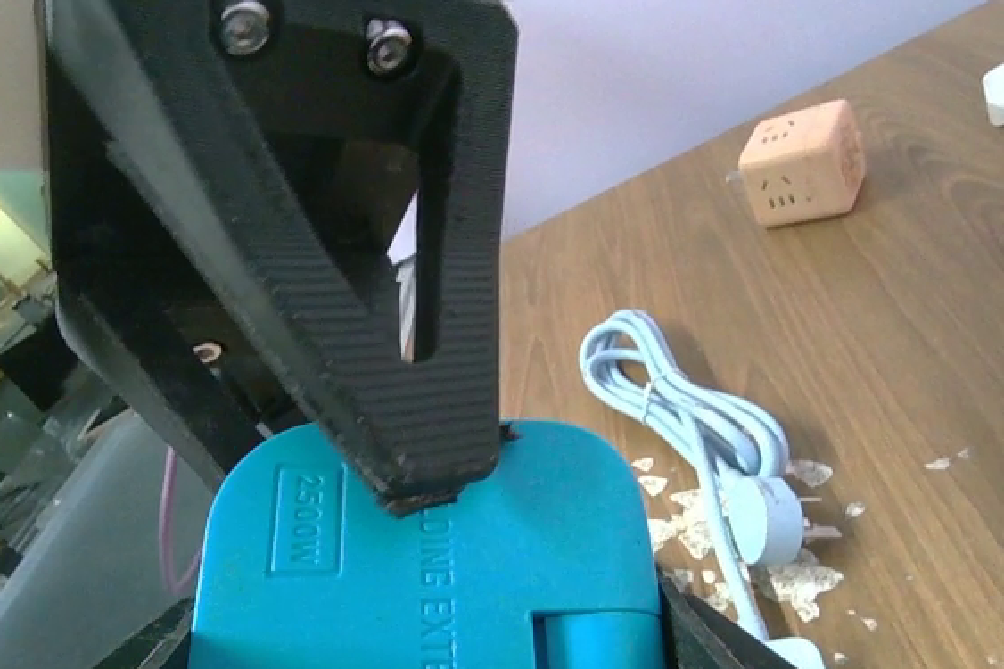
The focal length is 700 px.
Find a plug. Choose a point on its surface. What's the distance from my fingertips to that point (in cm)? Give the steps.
Where the fingertips would meet: pixel (439, 638), depth ≈ 9.6 cm
Plug: pixel (764, 507), depth ≈ 27.6 cm
Forward = object depth - fingertip depth = 27.6 - 9.6 = 18.0 cm
Right of the fingertips ≈ 13.0 cm
Down from the fingertips ≈ 1.0 cm
Distance = √(forward² + right² + down²) = √(18.0² + 13.0² + 1.0²) = 22.2 cm
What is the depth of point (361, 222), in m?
0.145
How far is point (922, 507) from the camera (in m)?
0.280
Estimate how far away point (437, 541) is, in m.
0.085
